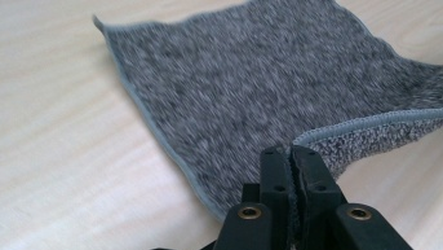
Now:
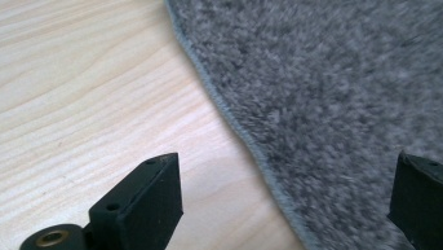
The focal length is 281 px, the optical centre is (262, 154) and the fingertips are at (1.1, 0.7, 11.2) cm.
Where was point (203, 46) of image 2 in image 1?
[145, 89]
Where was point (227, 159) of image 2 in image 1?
[170, 185]
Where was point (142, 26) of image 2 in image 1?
[91, 73]
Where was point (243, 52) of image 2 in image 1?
[180, 93]
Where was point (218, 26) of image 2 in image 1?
[159, 72]
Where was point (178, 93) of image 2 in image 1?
[125, 132]
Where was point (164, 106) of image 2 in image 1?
[113, 143]
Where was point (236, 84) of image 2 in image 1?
[174, 120]
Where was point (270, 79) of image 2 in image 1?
[202, 115]
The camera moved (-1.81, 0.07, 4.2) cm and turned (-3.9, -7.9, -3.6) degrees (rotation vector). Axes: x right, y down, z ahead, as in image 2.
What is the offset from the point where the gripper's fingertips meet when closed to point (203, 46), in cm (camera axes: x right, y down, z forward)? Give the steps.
Same point in image 1: (145, 89)
Lens distortion: small
Corrected for the turn = (145, 89) rotated by (3.9, 7.9, 3.6) degrees = (191, 66)
Shift in y = 66 − 46 = 20 px
Pixels from centre = 66 − 154 = -88 px
Depth = (focal length × move down − pixels from centre × move ahead) ÷ shift = (281 × 0.07 − (-88) × 4.2) ÷ 20 = (19.67 − (-369.6)) ÷ 20 = 389.27 ÷ 20 = 19.5 cm
Right of the camera = (x − centre x) × depth ÷ focal length = (203 − 262) × 19.5 ÷ 281 = -4.1 cm
Down from the camera = (y − centre y) × depth ÷ focal length = (46 − 154) × 19.5 ÷ 281 = -7.5 cm
From the fingertips = (right, down, depth) − fingertips = (-4.1, -7.5, 19.5) − (1.1, 0.7, 11.2) = (-5.2, -8.2, 8.3) cm
Between the fingers? no
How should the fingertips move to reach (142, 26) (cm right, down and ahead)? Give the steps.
Same point in image 1: (91, 73)
Lens distortion: small
Corrected for the turn = (91, 73) rotated by (3.9, 7.9, 3.6) degrees = (143, 49)
Shift in y = 49 − 26 = 23 px
Pixels from centre = 49 − 154 = -105 px
Depth = (focal length × move down − pixels from centre × move ahead) ÷ shift = (281 × 0.07 − (-105) × 4.2) ÷ 23 = (19.67 − (-441)) ÷ 23 = 460.67 ÷ 23 = 20.0 cm
Right of the camera = (x − centre x) × depth ÷ focal length = (142 − 262) × 20.0 ÷ 281 = -8.5 cm
Down from the camera = (y − centre y) × depth ÷ focal length = (26 − 154) × 20.0 ÷ 281 = -9.1 cm
From the fingertips = (right, down, depth) − fingertips = (-8.5, -9.1, 20.0) − (1.1, 0.7, 11.2) = (-9.6, -9.8, 8.8) cm
Between the fingers? no
